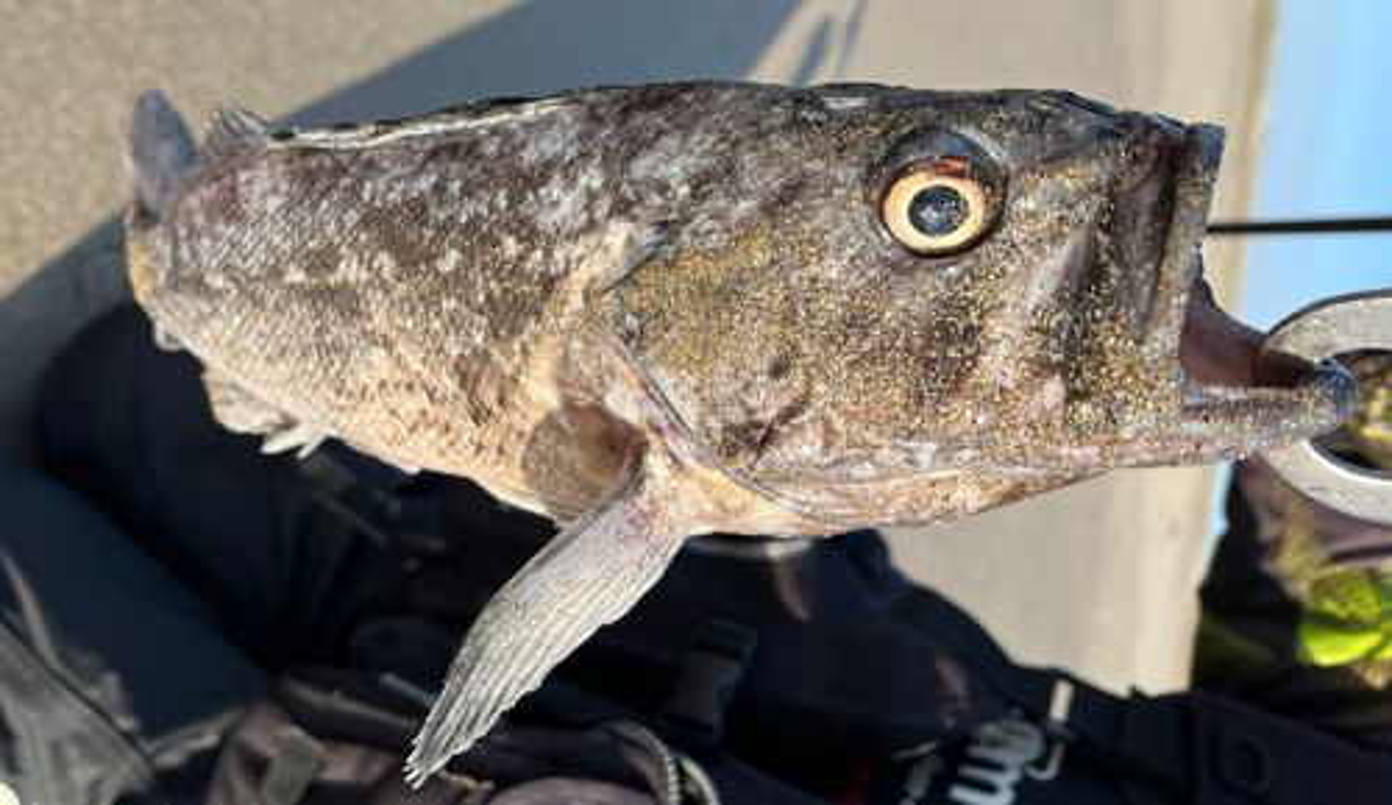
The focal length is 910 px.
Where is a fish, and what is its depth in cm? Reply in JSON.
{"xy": [702, 316], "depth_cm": 20.9}
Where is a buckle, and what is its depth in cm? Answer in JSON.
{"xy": [708, 683], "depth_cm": 34.0}
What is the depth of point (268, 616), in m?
0.415
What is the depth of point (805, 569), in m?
0.356
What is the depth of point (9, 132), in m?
0.385
